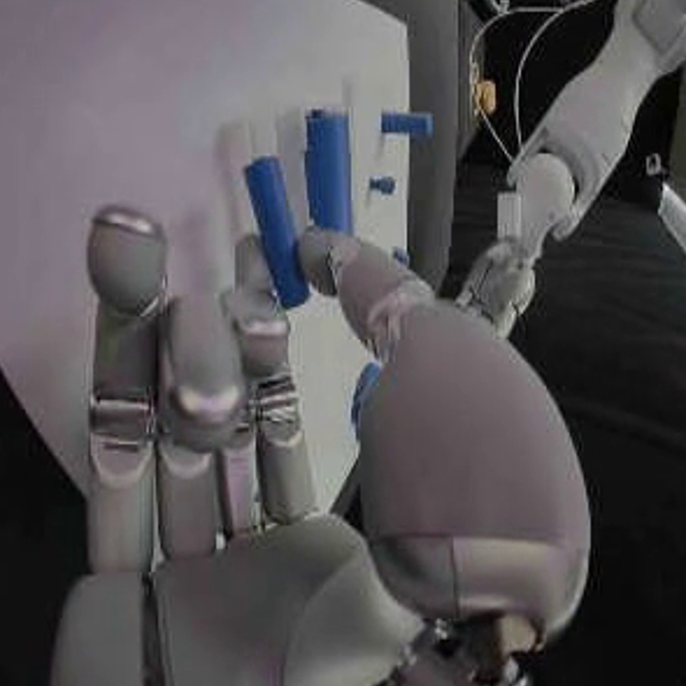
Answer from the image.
Looking at the surface at x=570, y=201 and the block at x=326, y=166, what sits nearer the lens is the block at x=326, y=166.
Looking at the surface at x=498, y=315 and the surface at x=336, y=84, what sits nearer the lens is the surface at x=336, y=84.
Looking at the surface at x=124, y=119 and the surface at x=359, y=166, what sits nearer the lens is the surface at x=124, y=119.
Looking at the surface at x=415, y=256 and the surface at x=68, y=438, what sits nearer the lens is the surface at x=68, y=438.
Taking depth into account, the surface at x=124, y=119 and the block at x=326, y=166 are nine centimetres apart.
Going straight from the surface at x=336, y=84 to the surface at x=498, y=315 covers thirty-two centimetres.
